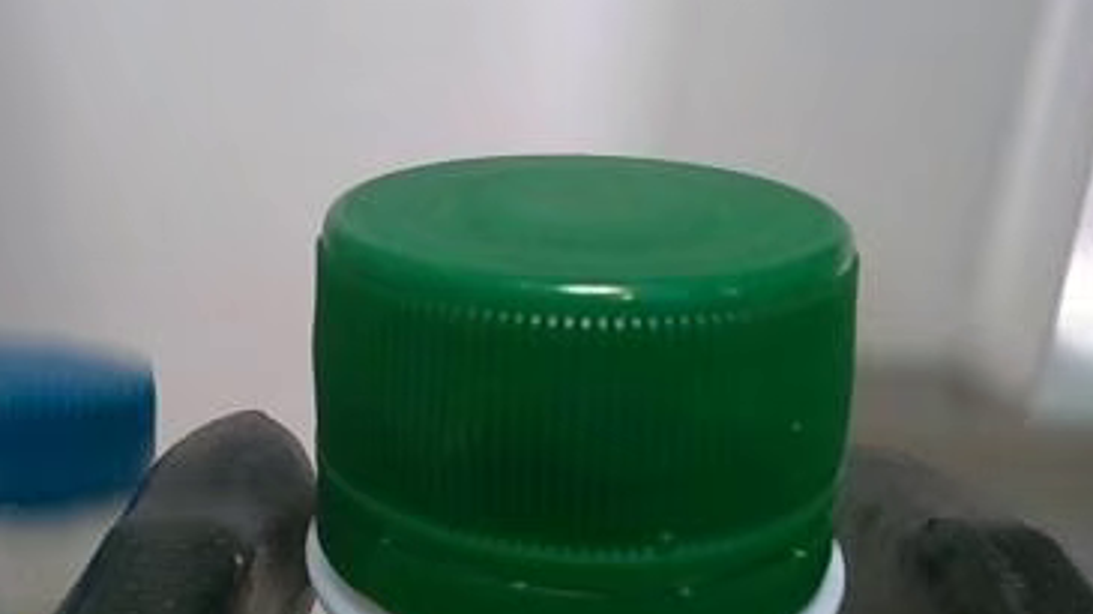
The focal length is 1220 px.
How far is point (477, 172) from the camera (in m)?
0.09
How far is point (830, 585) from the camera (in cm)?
7.4
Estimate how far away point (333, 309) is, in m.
0.07
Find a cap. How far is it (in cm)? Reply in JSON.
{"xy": [588, 402], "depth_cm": 6.0}
